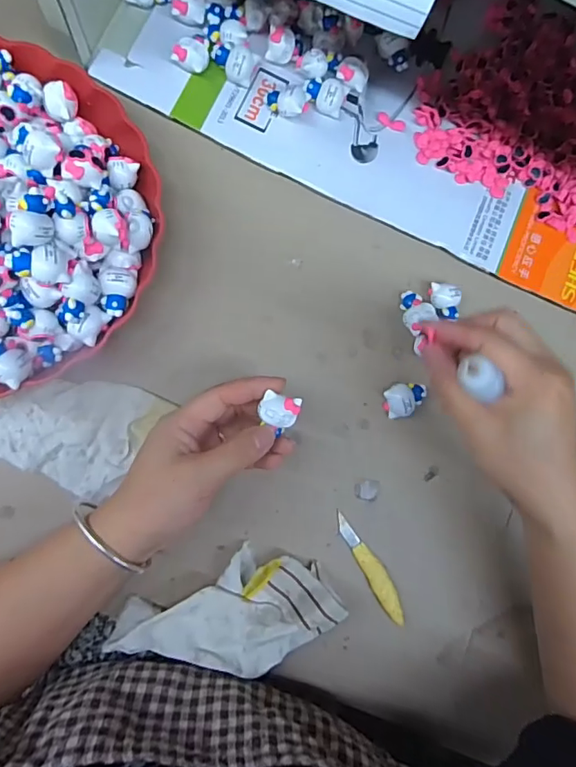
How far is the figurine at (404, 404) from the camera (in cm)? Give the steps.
Edges: (382, 396), (426, 396)
Actual span across the view ≈ 3.4 cm
Apparent span = 426 - 382 = 44 px
Focal length ≈ 490 px
Depth = focal length · actual span / apparent span = 490 · 3.4 / 44 = 37.9 cm
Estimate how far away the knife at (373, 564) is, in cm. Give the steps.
Edges: (339, 511), (403, 625)
Actual span across the view ≈ 9.9 cm
Apparent span = √((403 - 339)² + (625 - 511)²) = 131 px
Depth = focal length · actual span / apparent span = 490 · 9.9 / 131 = 37.0 cm
